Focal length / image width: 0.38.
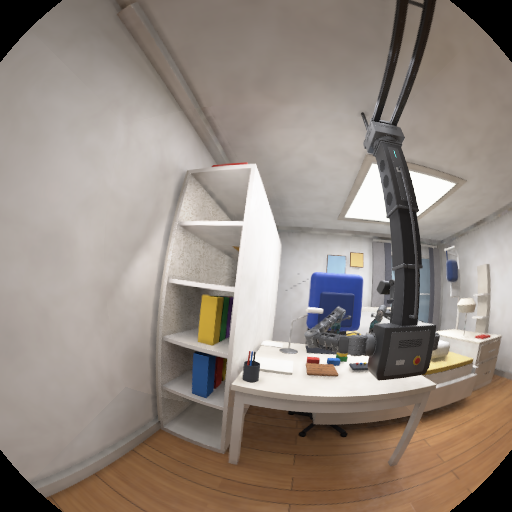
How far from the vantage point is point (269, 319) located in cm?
258.1

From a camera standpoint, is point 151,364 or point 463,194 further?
point 463,194

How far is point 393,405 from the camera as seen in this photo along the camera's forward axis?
0.69m

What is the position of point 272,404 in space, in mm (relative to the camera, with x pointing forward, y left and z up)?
(858, -92, -831)

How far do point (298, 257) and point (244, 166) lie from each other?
289.9 cm

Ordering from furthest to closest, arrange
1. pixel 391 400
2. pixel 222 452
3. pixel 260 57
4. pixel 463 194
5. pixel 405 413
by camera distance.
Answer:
pixel 463 194
pixel 405 413
pixel 222 452
pixel 260 57
pixel 391 400

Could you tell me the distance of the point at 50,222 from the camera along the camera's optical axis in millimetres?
467

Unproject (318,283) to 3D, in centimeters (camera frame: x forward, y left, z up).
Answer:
(191.8, -64.7, -28.5)

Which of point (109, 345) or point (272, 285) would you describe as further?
point (272, 285)

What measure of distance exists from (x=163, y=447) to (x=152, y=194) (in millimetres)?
1841

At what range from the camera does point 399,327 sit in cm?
67.1

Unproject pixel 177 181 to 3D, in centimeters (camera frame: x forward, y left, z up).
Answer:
(137.0, 62.3, 59.1)

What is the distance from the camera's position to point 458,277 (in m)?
2.22

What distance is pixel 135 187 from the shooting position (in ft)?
3.15

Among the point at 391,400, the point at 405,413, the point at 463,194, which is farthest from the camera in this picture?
the point at 463,194

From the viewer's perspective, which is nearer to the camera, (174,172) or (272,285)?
(174,172)

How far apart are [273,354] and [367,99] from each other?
2.25m

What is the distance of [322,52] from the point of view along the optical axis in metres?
0.68

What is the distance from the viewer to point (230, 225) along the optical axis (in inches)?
48.79

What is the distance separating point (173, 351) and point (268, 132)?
80.95 inches

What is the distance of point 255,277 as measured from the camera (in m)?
1.52

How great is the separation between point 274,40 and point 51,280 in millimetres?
1742

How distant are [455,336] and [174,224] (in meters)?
3.90
